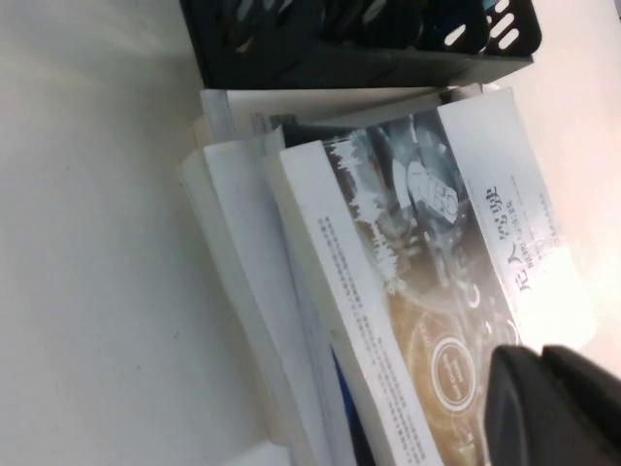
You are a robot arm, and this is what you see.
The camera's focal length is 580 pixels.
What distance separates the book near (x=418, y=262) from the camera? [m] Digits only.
0.322
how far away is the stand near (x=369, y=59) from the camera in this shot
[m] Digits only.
0.339
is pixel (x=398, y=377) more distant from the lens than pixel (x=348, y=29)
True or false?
false
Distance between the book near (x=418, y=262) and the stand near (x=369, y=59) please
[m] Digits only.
0.120
